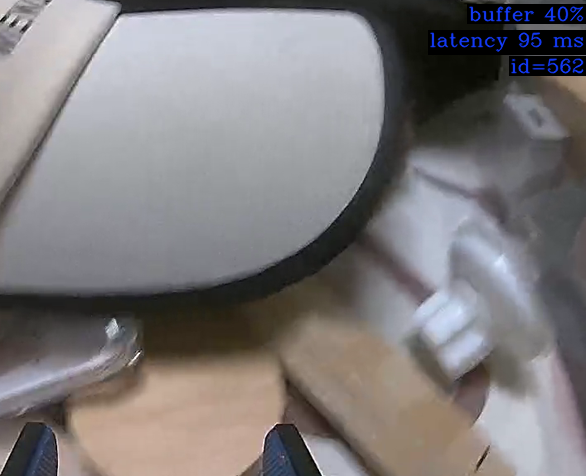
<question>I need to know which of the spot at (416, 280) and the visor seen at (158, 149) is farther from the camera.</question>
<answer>The spot at (416, 280).</answer>
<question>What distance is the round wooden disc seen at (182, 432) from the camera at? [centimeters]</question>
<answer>13.6 centimetres.</answer>
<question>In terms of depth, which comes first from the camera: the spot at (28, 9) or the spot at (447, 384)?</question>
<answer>The spot at (28, 9).</answer>
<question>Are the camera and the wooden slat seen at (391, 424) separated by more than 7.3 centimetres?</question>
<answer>Yes.</answer>
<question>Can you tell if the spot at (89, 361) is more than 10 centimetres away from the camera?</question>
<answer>Yes.</answer>
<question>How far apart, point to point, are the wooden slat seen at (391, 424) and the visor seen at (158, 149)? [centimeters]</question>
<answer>10.0 centimetres.</answer>
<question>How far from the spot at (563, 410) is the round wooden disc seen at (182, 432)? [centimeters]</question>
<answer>14.0 centimetres.</answer>
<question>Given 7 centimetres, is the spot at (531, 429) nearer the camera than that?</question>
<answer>No.</answer>
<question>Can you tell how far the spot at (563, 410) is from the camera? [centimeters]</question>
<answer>16.8 centimetres.</answer>
